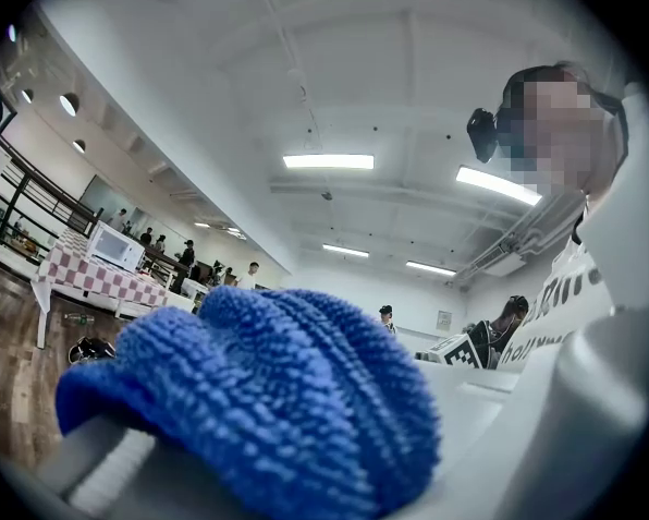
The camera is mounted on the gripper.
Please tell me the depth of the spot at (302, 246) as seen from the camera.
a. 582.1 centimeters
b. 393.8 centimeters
a
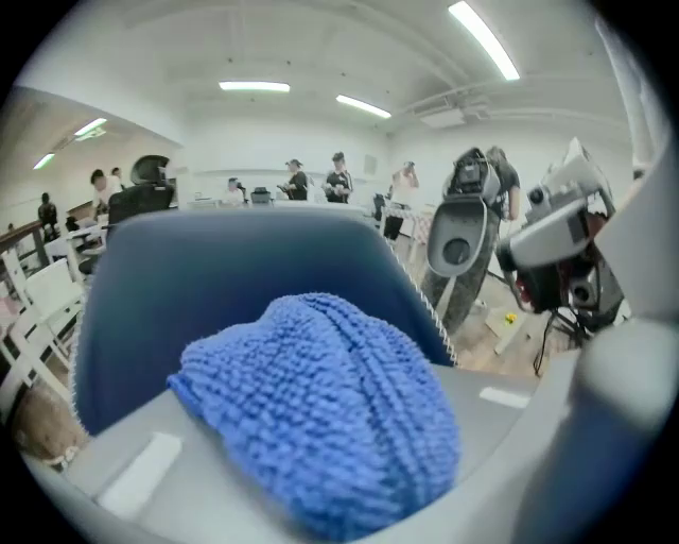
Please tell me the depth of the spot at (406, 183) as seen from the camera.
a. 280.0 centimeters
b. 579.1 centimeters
a
